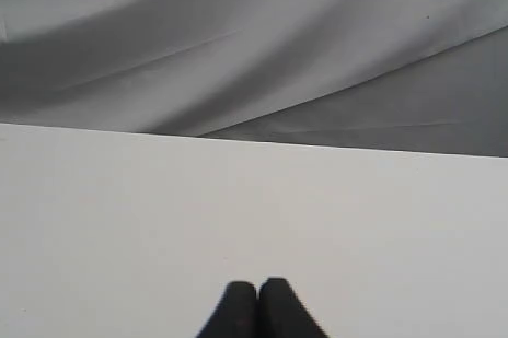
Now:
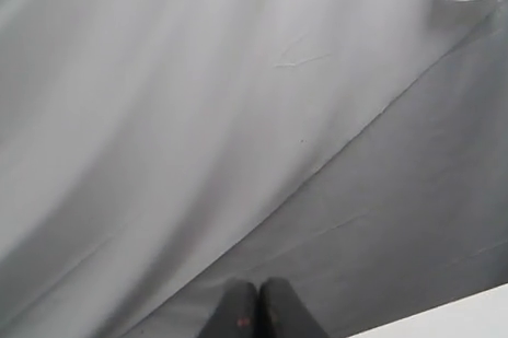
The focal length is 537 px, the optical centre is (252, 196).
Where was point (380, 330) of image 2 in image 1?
[439, 157]
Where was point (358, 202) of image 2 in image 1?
[453, 109]
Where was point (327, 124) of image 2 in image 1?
[460, 9]
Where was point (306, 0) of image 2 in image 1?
out of view
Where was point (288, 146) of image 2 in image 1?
[412, 16]
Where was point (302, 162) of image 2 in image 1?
[418, 40]
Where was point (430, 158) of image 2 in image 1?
out of view
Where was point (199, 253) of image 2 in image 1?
[283, 92]
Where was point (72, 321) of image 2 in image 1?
[148, 105]
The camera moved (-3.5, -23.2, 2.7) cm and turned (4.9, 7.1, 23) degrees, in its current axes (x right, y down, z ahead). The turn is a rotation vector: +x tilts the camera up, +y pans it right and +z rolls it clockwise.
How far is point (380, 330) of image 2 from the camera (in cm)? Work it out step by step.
Match in image 1: (439, 157)
Lens distortion: small
Without the rotation = (439, 157) rotated by (-4.9, -7.1, -23) degrees = (348, 148)
Disparity in y = 148 - 330 = -182 px
Pixels from centre = 148 - 196 = -48 px
Depth = (focal length · move down - pixels from centre · move ahead) / disparity = (537 · (-23.2) - (-48) · 2.7) / (-182) = (-12458.4 - (-129.6)) / (-182) = -12328.8 / (-182) = 67.7 cm
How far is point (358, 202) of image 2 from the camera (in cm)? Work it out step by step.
Match in image 1: (453, 109)
Lens distortion: small
Without the rotation = (453, 109) rotated by (-4.9, -7.1, -23) degrees = (341, 101)
Disparity in y = 101 - 202 = -101 px
Pixels from centre = 101 - 196 = -95 px
Depth = (focal length · move down - pixels from centre · move ahead) / disparity = (537 · (-23.2) - (-95) · 2.7) / (-101) = (-12458.4 - (-256.5)) / (-101) = -12201.9 / (-101) = 120.8 cm
